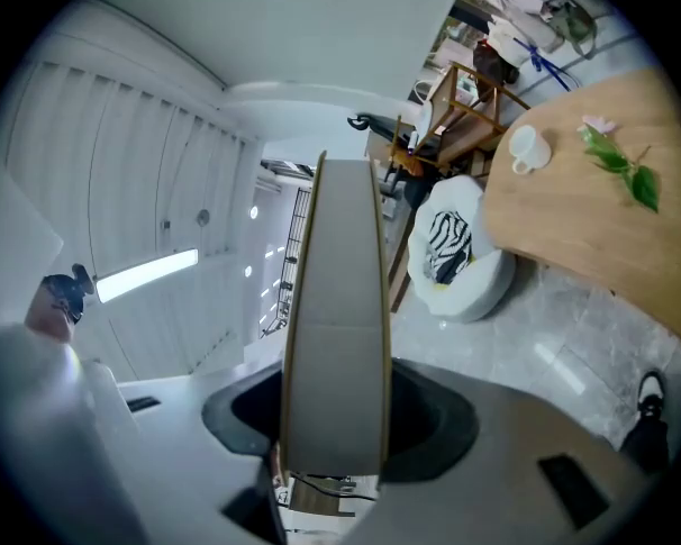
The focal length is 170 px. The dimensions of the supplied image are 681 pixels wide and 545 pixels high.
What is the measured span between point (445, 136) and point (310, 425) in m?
1.53

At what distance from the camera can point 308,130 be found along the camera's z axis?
5.623 feet

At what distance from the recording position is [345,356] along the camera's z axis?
8.1cm

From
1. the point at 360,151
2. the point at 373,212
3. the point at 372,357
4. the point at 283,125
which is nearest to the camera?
the point at 372,357

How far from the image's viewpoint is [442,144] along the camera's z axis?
92.8 centimetres

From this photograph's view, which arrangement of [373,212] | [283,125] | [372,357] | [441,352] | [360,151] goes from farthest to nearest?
[360,151], [283,125], [441,352], [373,212], [372,357]

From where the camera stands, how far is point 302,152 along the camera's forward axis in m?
2.56

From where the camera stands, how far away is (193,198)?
1651mm

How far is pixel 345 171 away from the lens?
0.387ft

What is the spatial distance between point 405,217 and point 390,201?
0.57 metres

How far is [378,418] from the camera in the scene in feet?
0.23

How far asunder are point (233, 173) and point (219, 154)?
42.4 centimetres

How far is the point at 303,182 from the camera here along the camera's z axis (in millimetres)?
6669

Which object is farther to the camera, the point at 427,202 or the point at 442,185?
the point at 427,202

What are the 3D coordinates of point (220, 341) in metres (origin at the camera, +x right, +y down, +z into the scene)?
(-2.485, 1.424, 2.961)

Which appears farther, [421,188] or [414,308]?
[414,308]

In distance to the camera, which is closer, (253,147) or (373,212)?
(373,212)

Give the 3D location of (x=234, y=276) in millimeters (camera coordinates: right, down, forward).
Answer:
(-1969, 84, 2851)

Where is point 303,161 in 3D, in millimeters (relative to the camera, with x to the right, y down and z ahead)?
(-758, -2303, 3102)

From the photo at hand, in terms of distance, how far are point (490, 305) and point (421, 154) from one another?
3.674 feet

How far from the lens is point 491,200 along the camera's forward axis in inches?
18.03

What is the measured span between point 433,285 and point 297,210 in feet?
25.36

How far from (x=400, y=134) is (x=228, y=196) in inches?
100.80
